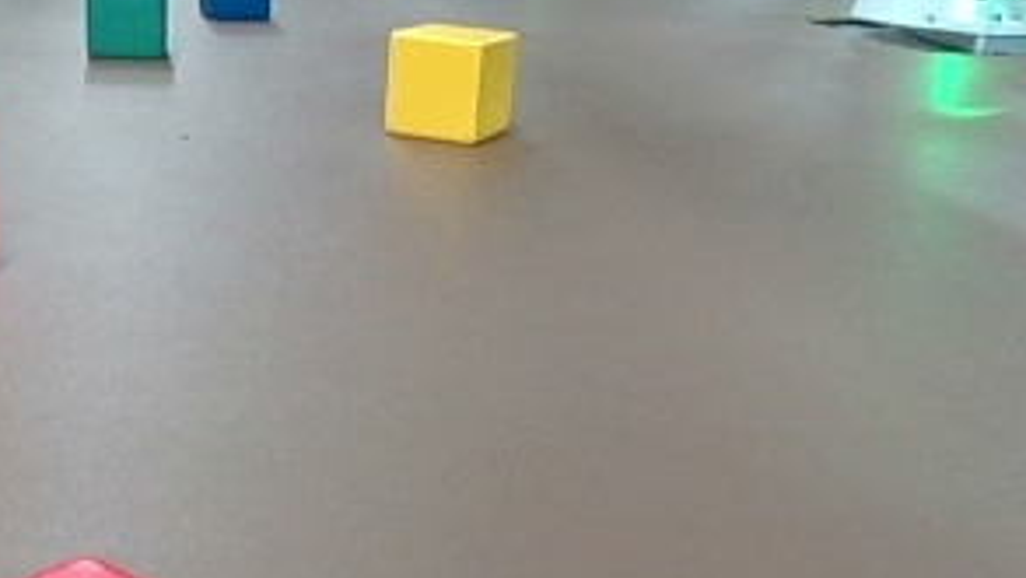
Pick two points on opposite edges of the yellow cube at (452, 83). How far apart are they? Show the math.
Real size ≈ 6.1 cm
Edge pixels: (391, 79), (514, 88)
Size in the image = √((514 − 391)² + (88 − 79)²) = 123 px
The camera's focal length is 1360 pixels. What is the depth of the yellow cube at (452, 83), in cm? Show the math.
Depth = focal length × real size ÷ size in the image = 1360 × 6.1 ÷ 123 = 67.4 cm
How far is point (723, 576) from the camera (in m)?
0.274
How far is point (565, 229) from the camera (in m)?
0.522
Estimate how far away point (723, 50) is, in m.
1.029
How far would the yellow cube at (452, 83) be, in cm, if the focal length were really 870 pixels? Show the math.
Depth = focal length × real size ÷ size in the image = 870 × 6.1 ÷ 123 = 43.1 cm
